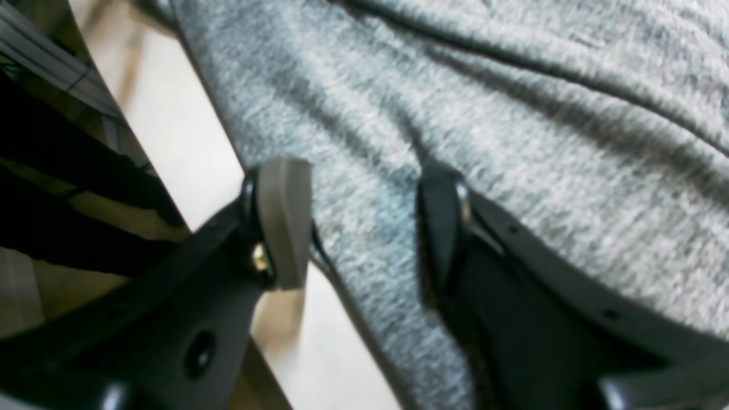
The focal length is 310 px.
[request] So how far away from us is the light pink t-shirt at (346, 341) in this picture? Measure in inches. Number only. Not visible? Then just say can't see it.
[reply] can't see it
[request] Give me the depth of the spot at pixel (364, 152). Measure in inches. Number only.
[reply] 5.3
[request] Locate the knit t-shirt and estimate the distance from the camera (inches). Not visible? Then just say can't see it.
[reply] (512, 114), 5.0 inches
